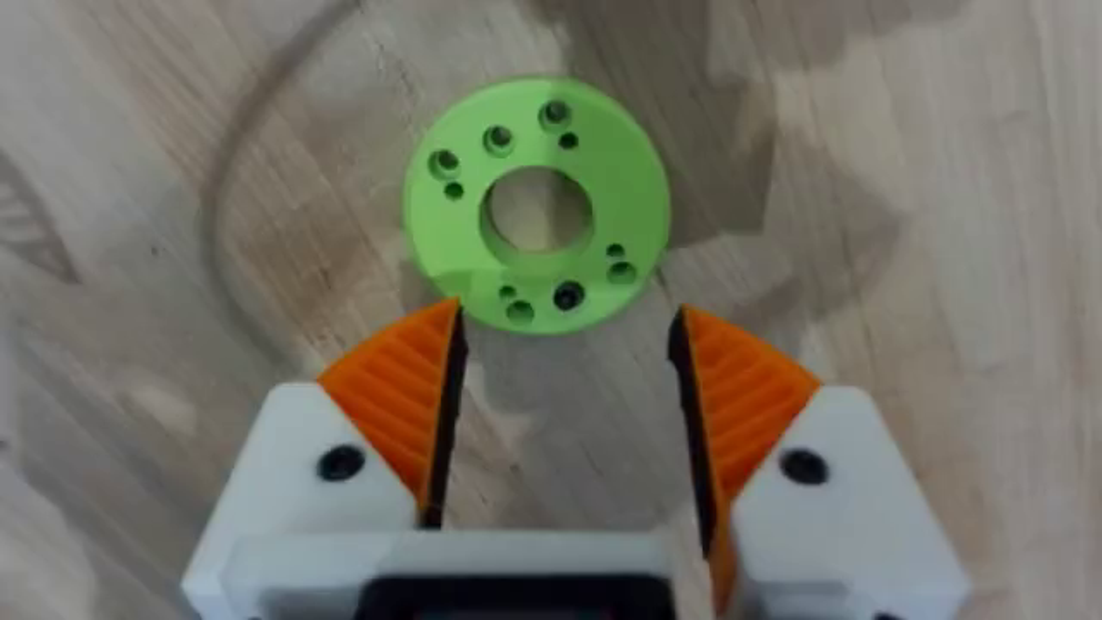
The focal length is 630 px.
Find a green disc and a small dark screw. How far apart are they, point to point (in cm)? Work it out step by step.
Green disc: pixel (538, 121), depth ~ 19.3 cm
Small dark screw: pixel (341, 462), depth ~ 14.6 cm
Difference across the image ~ 10.2 cm
Depth difference = 19.3 - 14.6 = 4.7 cm
Straight-line distance = sqrt(difference across the image**2 + depth difference**2) = sqrt(10.2**2 + 4.7**2) = 11.2 cm
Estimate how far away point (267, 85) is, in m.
0.207
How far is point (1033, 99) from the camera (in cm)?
20.9
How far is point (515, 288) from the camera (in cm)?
21.9
